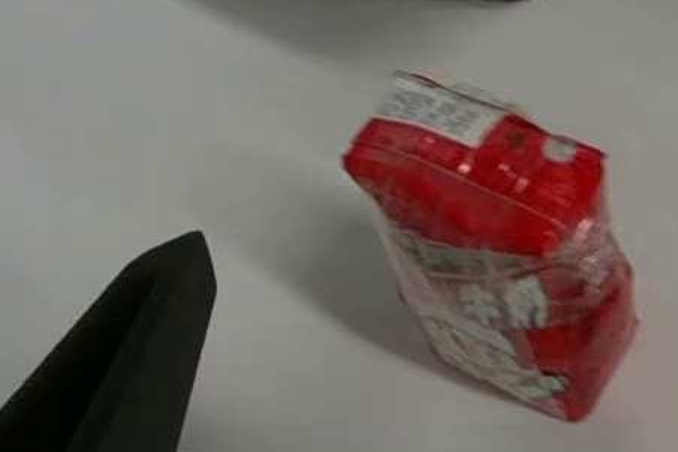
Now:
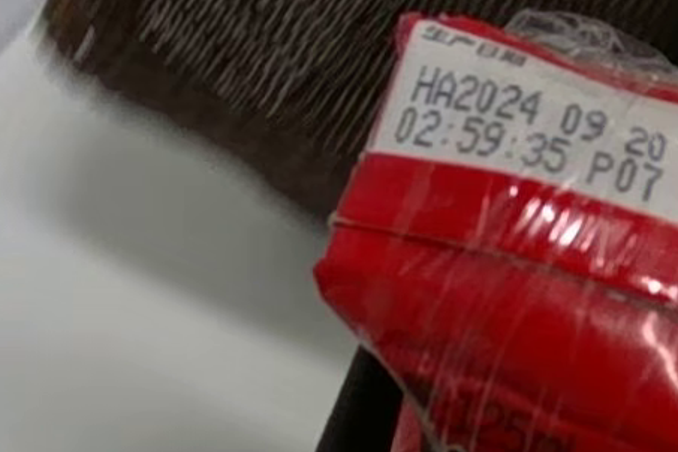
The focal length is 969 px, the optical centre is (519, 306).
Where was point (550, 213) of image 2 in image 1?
moved
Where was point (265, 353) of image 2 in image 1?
[223, 36]
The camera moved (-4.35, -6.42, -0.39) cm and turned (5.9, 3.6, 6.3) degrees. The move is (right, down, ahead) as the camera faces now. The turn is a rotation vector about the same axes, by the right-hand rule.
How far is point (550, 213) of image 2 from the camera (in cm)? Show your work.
In image 1: it moved, so can't triangulate
Estimated depth: about 7.3 cm
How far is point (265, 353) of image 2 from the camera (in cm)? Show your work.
In image 1: (223, 36)
Lens distortion: small
Without the rotation = (223, 36) rotated by (-5.9, -3.6, -6.3) degrees = (140, 173)
Shift in y = 173 - 353 = -180 px
Pixels from centre = 173 - 306 = -133 px
Depth = (focal length * move down - pixels from centre * move ahead) / shift = (969 * (-6.42) - (-133) * (-0.39)) / (-180) = (-6220.98 - 51.87) / (-180) = -6272.85 / (-180) = 34.8 cm
